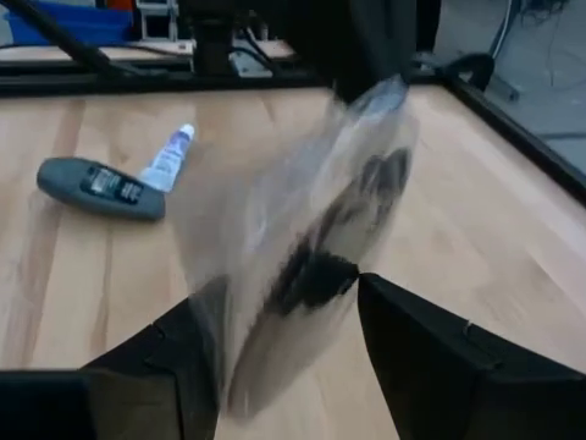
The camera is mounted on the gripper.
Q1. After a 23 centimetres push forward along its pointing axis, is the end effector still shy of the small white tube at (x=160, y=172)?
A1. yes

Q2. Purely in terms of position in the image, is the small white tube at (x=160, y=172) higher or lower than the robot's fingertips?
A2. higher

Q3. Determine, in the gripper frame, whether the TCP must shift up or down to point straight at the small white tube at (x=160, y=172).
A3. down

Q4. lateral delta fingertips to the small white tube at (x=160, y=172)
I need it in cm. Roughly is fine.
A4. 11 to the left

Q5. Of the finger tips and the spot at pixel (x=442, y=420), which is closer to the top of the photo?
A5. the finger tips

